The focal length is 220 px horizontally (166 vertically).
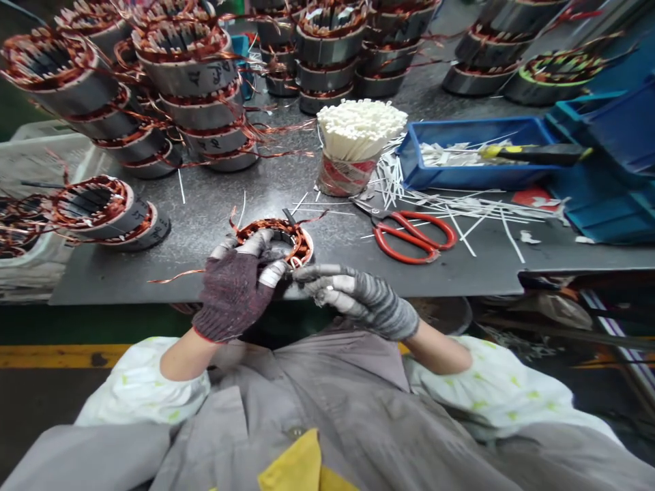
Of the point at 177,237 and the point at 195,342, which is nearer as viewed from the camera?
the point at 195,342

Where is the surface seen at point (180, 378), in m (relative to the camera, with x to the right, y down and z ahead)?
(-0.158, 0.193, 0.204)

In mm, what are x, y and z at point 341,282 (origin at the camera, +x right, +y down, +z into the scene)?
(13, 50, 235)

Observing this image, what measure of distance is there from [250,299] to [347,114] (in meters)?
0.32

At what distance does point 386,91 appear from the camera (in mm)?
572

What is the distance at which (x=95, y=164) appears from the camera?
0.36 metres

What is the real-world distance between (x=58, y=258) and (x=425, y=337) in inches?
23.51

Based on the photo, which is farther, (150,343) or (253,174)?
(253,174)

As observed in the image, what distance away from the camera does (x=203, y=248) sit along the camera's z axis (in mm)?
330

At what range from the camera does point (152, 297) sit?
0.29 metres

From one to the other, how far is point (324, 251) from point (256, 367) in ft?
0.91

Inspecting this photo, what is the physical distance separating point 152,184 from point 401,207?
0.49 metres

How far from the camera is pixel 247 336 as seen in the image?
1.04 m

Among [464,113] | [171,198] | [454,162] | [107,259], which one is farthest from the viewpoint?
[464,113]

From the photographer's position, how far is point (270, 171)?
425 mm

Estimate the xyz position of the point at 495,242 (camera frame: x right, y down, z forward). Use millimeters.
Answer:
(248, -7, 413)

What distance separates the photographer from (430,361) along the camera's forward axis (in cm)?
28.9

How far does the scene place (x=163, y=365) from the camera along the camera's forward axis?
0.20 meters

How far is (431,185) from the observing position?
432 millimetres

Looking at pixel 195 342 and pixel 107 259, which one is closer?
pixel 195 342

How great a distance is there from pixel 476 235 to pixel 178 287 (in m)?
0.49

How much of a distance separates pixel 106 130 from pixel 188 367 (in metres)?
0.47

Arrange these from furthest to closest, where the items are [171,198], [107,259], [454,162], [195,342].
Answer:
[454,162] > [171,198] > [107,259] > [195,342]
